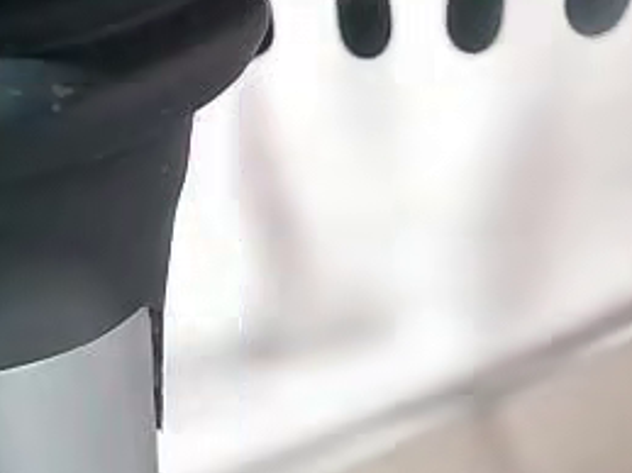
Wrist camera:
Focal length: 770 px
Which one's further back, pixel (154, 344) or pixel (6, 28)? Use a full sentence.
Answer: When pixel (154, 344) and pixel (6, 28) are compared by camera distance, the farther is pixel (154, 344).
Which one's further back, pixel (96, 110) or pixel (154, 452)? Use a full sentence.
Answer: When pixel (96, 110) and pixel (154, 452) are compared by camera distance, the farther is pixel (154, 452).
Estimate depth: pixel (86, 420). Report lengths in inches. Use a full sentence.
Answer: The distance between the camera and pixel (86, 420) comes out to 2.7 inches.
Tell me the distance from the viewpoint to pixel (79, 286). Report lengths in inches. Use a full sentence.
Answer: Pixel (79, 286) lies at roughly 2.5 inches from the camera.
Can you tell how far pixel (91, 432) is from the camera? Report lengths in inches. Use a full sentence.
Answer: The distance between the camera and pixel (91, 432) comes out to 2.8 inches.
Estimate how far pixel (79, 286) lies from pixel (6, 28) in the physical scene. Report lengths in inches. Use a full sentence.
Answer: Between pixel (6, 28) and pixel (79, 286), the distance is 0.8 inches.
